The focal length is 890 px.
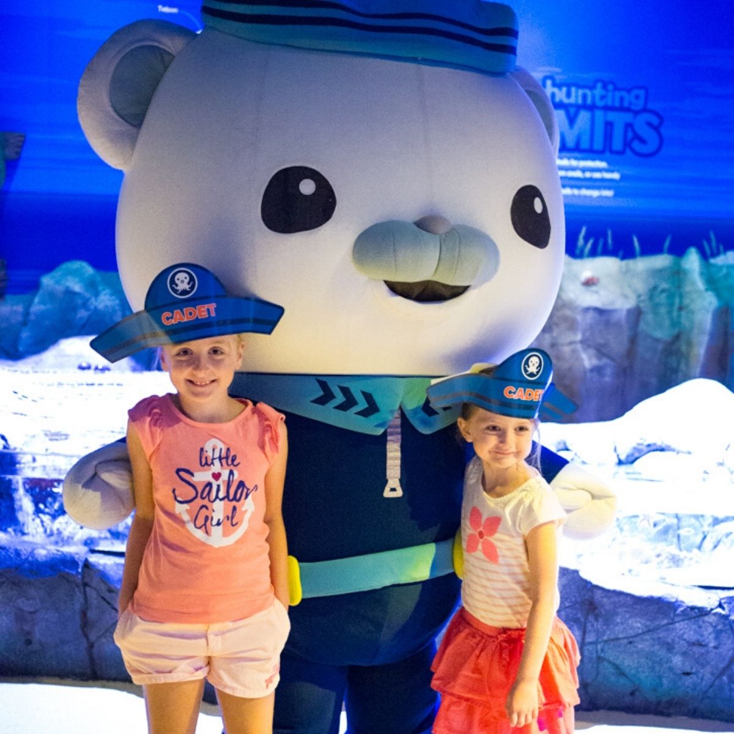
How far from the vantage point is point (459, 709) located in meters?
1.95

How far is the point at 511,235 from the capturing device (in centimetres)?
203

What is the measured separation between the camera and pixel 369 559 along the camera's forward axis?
197 cm

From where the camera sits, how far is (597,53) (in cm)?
382

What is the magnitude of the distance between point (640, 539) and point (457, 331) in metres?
1.94

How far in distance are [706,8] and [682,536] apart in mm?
2227

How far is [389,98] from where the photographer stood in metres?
1.92

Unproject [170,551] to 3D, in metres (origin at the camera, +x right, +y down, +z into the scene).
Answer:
(-0.39, 0.37, 1.77)

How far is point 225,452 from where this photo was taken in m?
1.78

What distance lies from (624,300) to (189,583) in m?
3.25

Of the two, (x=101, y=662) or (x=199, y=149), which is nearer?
(x=199, y=149)

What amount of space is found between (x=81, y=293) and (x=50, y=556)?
1.06m

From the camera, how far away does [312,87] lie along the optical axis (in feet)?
6.23

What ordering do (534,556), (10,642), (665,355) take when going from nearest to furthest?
(534,556)
(10,642)
(665,355)

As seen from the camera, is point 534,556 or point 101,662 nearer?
point 534,556

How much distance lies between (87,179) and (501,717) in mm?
2580

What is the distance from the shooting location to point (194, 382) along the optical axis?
180 centimetres

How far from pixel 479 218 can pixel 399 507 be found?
0.67 metres

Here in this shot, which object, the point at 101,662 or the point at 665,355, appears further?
the point at 665,355

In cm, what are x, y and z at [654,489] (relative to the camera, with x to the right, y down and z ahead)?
(122, 52, 380)

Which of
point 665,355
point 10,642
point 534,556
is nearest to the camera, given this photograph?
point 534,556

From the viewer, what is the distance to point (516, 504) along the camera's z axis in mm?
1896

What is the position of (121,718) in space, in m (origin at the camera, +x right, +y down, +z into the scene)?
(-0.84, 1.20, 3.04)
